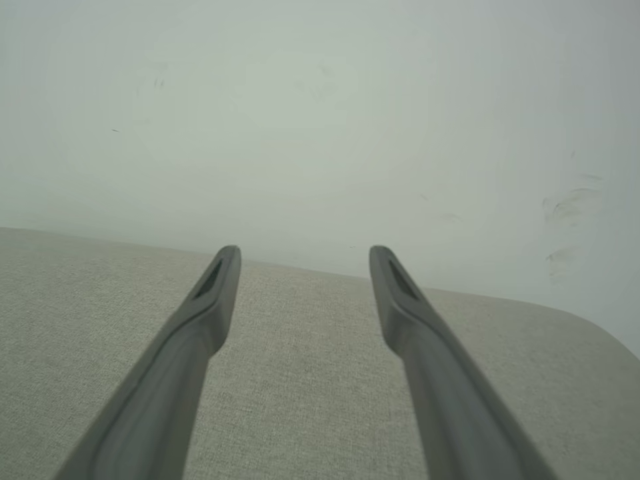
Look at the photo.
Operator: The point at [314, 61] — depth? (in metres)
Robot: 0.524 metres
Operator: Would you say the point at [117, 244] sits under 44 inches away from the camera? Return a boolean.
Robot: True
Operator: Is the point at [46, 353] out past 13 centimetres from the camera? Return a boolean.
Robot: True
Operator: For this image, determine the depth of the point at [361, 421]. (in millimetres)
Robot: 255 millimetres
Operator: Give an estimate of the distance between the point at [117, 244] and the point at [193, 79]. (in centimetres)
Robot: 31.4 centimetres
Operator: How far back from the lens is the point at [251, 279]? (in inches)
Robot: 17.2 inches
